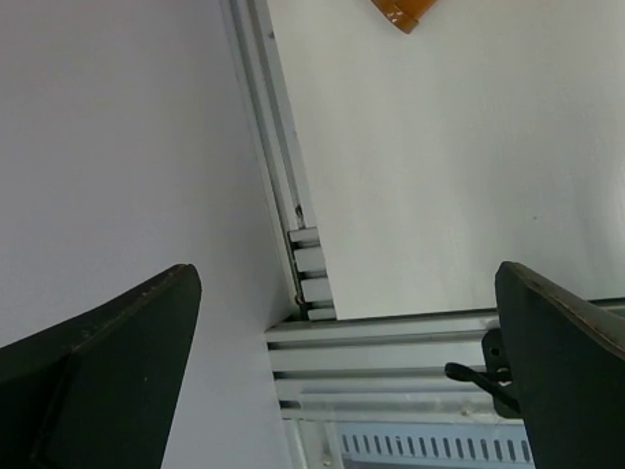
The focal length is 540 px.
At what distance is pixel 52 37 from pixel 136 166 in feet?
0.36

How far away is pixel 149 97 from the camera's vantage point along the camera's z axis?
1.475 ft

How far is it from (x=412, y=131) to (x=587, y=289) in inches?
6.88

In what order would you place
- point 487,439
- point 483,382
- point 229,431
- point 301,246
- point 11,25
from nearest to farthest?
point 11,25 < point 483,382 < point 487,439 < point 229,431 < point 301,246

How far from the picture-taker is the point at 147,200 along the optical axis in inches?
17.19

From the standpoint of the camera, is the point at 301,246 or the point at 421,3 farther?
the point at 301,246

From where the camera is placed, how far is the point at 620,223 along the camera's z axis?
356mm

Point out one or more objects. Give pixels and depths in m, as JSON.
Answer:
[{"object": "grey enclosure wall", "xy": [62, 85], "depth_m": 0.384}]

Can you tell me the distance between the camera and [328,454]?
20.40 inches

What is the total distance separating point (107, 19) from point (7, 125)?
129 mm

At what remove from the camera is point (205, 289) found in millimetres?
478

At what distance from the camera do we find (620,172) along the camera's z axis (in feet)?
1.15

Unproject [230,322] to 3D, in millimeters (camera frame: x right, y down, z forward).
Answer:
(-75, 80, 498)

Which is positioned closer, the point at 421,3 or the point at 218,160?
the point at 421,3

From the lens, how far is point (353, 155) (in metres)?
0.45

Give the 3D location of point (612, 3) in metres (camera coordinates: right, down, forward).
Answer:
(0.197, -0.152, 0.331)

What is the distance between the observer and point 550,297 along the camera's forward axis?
0.11 metres

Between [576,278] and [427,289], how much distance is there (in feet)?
0.38
